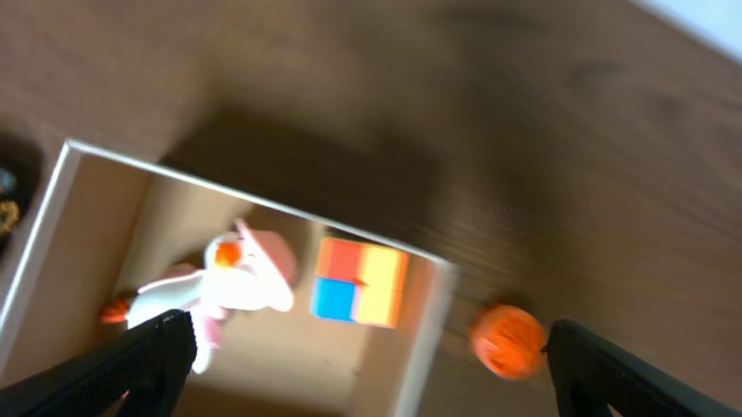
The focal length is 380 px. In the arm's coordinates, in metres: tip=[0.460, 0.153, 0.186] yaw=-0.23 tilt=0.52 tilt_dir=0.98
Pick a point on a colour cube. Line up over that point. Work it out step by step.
Colour cube: pixel (362, 268)
Where the gripper would land: (323, 275)
Offset right in the image ≈ 0.024 m
Offset up in the image ≈ 0.004 m
Image right, in the arm's axes = (cos(yaw), sin(yaw)) = (cos(-0.23), sin(-0.23)) = (0.974, -0.228)
Image up, in the arm's axes = (-sin(yaw), cos(yaw)) = (0.228, 0.974)
Move = offset right × image right + offset up × image up = 0.024 × (0.974, -0.228) + 0.004 × (0.228, 0.974) = (0.024, -0.002) m
Target = tip + move = (0.460, 0.153) + (0.024, -0.002) = (0.484, 0.151) m
Distance to move = √(0.024² + (-0.002)²) = 0.024 m
Lined up already (within 0.02 m)? 0.024 ≥ 0.02, so no
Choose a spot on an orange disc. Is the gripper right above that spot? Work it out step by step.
Orange disc: pixel (508, 334)
Where the gripper would land: (323, 275)
Offset right in the image ≈ 0.143 m
Offset up in the image ≈ -0.051 m
Image right, in the arm's axes = (cos(yaw), sin(yaw)) = (cos(-0.23), sin(-0.23)) = (0.974, -0.228)
Image up, in the arm's axes = (-sin(yaw), cos(yaw)) = (0.228, 0.974)
Move = offset right × image right + offset up × image up = 0.143 × (0.974, -0.228) + (-0.051) × (0.228, 0.974) = (0.128, -0.082) m
Target = tip + move = (0.460, 0.153) + (0.128, -0.082) = (0.588, 0.071) m
Distance to move = √(0.128² + (-0.082)²) = 0.152 m
Lined up (within 0.02 m)? 0.152 ≥ 0.02, so no
